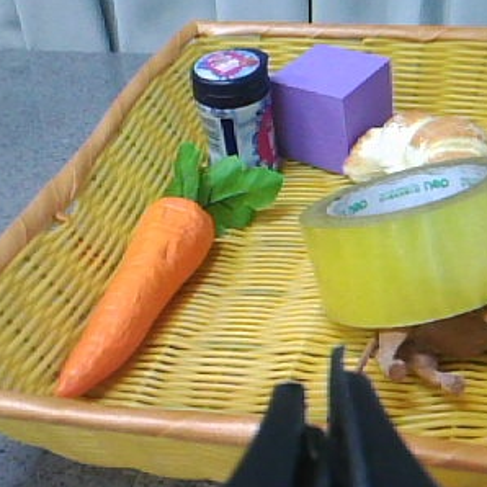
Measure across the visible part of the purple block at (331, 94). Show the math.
Real size ≈ 8.8 cm
Opposite edges: (331, 46), (331, 170)
Size in pixels = 170 - 46 = 124 px
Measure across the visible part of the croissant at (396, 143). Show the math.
Real size ≈ 8.2 cm
Opposite edges: (350, 153), (477, 126)
Size in pixels = √((477 - 350)² + (153 - 126)²) = 130 px
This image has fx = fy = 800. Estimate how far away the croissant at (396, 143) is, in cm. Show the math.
Distance from the camera = focal length × real size / size in pixels = 800 × 8.2 / 130 = 50.5 cm
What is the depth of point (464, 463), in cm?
26.4
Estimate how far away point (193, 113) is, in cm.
56.1
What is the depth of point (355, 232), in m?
0.351
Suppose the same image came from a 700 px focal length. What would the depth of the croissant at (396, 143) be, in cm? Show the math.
Distance from the camera = focal length × real size / size in pixels = 700 × 8.2 / 130 = 44.2 cm
